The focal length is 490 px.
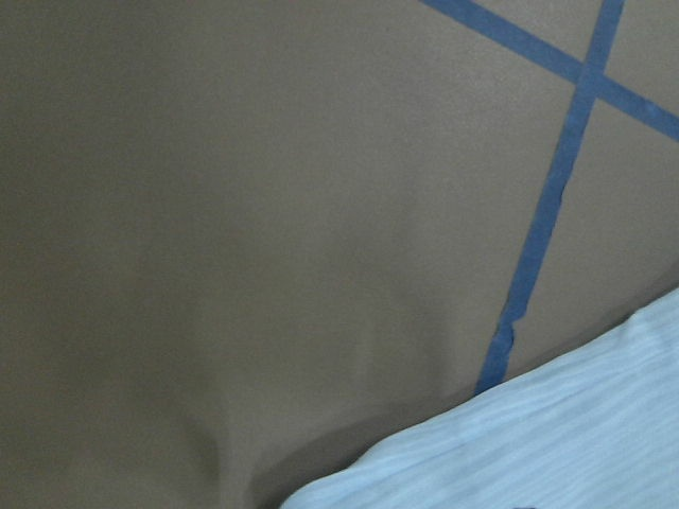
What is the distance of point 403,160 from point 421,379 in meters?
0.079

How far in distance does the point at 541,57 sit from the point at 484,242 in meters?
0.076

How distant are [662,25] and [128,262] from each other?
0.229 metres

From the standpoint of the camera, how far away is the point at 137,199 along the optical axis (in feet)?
0.513

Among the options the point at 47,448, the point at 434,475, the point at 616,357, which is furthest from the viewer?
the point at 616,357

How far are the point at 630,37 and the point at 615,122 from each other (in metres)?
0.036

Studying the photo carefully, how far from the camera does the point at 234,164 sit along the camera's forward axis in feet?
0.536

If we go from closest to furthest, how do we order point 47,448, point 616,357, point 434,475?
point 47,448, point 434,475, point 616,357

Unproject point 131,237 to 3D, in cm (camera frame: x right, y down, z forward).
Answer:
(-6.6, -0.6, 15.6)

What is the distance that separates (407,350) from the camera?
176 mm

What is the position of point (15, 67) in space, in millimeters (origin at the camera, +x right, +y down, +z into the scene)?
(-99, -58, 149)

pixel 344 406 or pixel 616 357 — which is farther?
pixel 616 357

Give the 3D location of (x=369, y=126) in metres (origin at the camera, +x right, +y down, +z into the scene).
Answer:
(0.011, -0.046, 0.174)

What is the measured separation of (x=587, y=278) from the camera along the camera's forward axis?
193 mm

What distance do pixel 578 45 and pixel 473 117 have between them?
55 millimetres

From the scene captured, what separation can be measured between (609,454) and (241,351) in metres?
0.148

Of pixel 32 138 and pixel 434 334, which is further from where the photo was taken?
pixel 434 334

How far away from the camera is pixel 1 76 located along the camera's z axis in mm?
148

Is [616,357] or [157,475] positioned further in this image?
[616,357]

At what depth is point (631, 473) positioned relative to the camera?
194 mm

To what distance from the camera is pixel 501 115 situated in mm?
186

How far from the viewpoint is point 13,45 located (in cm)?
14.9

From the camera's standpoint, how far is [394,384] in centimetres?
17.5
